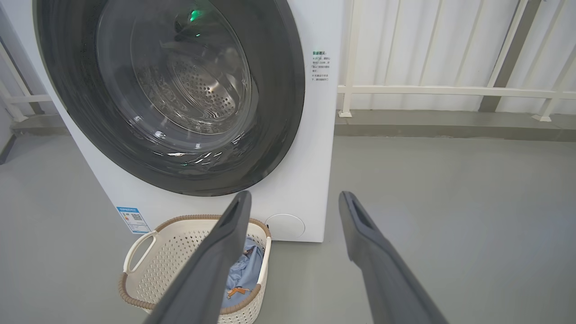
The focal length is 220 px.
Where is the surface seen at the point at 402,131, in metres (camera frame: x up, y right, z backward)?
(0.156, 0.610, -1.164)

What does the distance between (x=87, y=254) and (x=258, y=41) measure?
75.1 cm

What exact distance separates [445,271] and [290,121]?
1.763 ft

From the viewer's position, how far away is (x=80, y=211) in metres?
0.767

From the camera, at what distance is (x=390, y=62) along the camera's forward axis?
109.9 centimetres

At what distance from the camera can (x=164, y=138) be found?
1.563 feet

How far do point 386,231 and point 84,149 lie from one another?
0.802 meters

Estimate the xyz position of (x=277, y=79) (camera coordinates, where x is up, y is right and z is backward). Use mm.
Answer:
(125, -14, -343)

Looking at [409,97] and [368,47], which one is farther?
[409,97]

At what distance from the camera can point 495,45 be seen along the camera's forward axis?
40.27 inches

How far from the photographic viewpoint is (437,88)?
3.670 feet

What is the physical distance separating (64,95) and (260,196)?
0.425m

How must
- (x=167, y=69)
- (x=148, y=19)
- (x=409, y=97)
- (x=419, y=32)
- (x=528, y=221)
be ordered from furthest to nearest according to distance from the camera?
(x=409, y=97) > (x=419, y=32) > (x=528, y=221) > (x=167, y=69) > (x=148, y=19)

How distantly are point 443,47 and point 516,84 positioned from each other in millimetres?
472

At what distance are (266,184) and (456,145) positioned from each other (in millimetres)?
1044

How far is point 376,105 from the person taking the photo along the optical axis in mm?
1316

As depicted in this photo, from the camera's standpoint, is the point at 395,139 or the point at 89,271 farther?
the point at 395,139

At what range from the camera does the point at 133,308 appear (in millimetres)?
485

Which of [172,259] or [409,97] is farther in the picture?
[409,97]

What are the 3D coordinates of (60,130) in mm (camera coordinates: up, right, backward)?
(188, -1416, -1328)

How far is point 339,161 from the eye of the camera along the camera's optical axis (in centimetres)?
97.0

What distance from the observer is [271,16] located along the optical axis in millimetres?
293

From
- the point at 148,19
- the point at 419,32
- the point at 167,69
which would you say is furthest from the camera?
the point at 419,32
